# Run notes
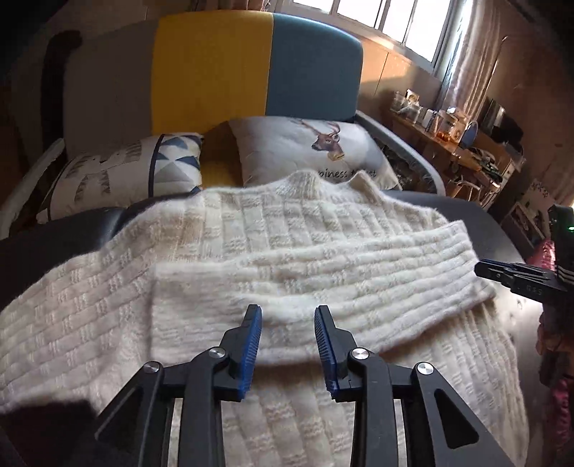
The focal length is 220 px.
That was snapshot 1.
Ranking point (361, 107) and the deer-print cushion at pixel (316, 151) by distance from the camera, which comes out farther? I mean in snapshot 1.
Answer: Point (361, 107).
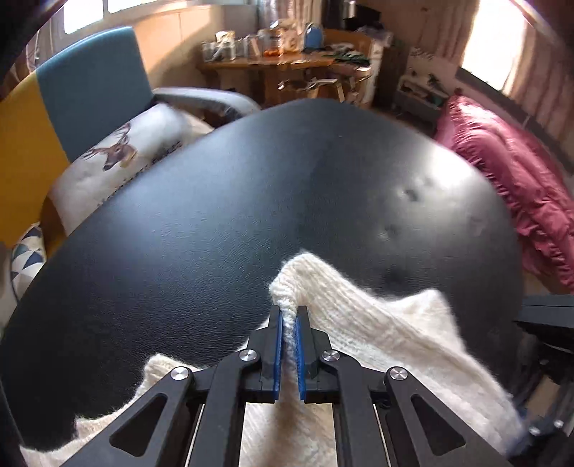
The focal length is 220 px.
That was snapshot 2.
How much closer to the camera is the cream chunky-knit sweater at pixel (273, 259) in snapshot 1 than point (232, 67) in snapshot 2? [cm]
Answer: 49.1 centimetres.
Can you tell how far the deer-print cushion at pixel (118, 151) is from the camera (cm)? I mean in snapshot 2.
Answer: 39.2 centimetres.
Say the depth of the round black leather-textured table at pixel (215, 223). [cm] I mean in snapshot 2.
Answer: 20.1 centimetres.
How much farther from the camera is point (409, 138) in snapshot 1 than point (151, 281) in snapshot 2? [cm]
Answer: 85.4 centimetres.
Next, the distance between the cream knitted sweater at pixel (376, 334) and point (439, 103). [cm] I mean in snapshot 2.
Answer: 249.6 centimetres.
